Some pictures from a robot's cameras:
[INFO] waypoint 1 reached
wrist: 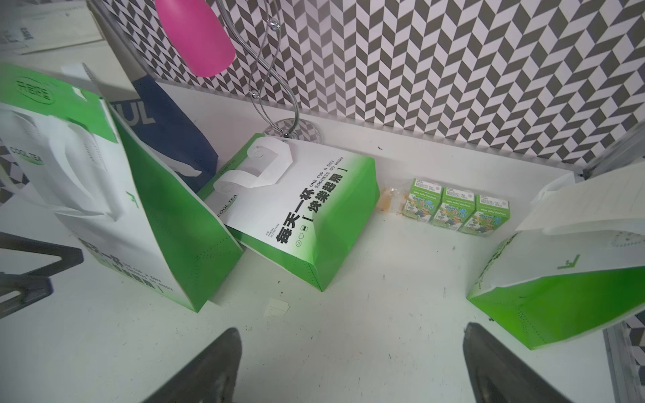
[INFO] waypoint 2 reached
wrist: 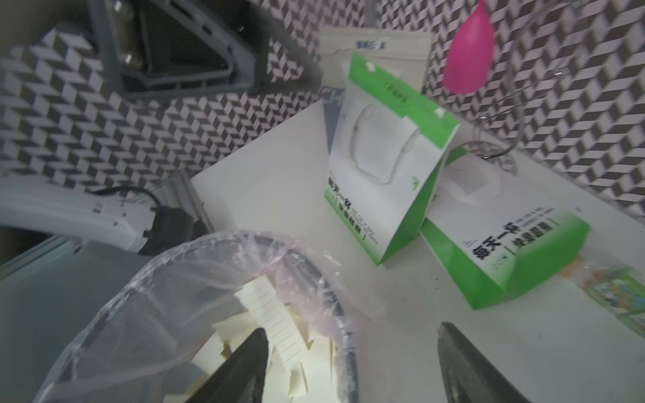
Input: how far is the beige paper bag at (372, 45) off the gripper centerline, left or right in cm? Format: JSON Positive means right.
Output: {"right_cm": 5.2}
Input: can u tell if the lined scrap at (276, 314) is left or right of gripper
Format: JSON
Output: {"estimate": "left"}
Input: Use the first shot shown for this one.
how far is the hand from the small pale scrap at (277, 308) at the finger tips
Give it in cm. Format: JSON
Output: {"estimate_cm": 28.6}
